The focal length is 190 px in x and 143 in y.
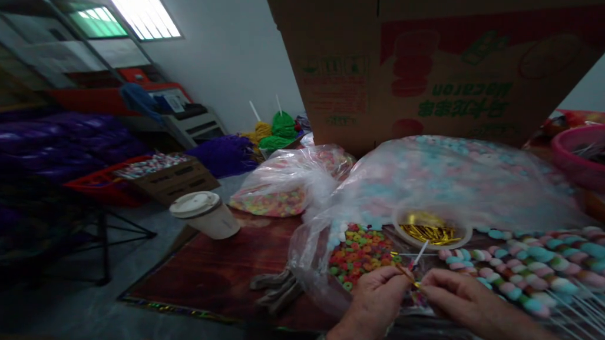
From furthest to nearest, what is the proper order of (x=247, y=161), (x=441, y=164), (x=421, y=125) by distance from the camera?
(x=247, y=161) > (x=421, y=125) > (x=441, y=164)

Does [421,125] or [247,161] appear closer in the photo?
[421,125]

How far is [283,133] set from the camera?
1970 mm

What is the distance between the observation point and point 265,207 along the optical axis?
0.577 metres

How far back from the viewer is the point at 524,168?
0.350 m

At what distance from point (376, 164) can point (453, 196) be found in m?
0.226

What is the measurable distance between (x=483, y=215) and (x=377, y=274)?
0.345 m

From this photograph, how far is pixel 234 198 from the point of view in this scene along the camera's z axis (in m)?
0.625

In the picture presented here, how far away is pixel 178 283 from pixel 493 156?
0.795 meters

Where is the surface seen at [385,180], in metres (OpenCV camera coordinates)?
(0.216, 0.034, 0.465)

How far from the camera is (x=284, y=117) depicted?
199.9cm

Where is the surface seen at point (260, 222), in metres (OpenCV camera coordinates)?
(-0.107, 0.190, 0.541)

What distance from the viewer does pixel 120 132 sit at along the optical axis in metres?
2.093

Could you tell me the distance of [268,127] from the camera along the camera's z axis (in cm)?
216.0

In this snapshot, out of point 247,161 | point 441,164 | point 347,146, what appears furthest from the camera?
point 247,161

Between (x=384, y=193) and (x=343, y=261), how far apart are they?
0.237 meters

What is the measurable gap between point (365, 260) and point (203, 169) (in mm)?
1765

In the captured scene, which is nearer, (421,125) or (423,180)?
(423,180)

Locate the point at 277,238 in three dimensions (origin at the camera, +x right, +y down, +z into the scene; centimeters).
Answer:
(-5.9, 21.8, 46.3)

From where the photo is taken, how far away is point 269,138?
80.57 inches

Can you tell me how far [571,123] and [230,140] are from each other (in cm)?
242.8

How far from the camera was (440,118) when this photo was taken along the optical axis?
19.83 inches

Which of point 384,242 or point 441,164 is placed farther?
point 441,164
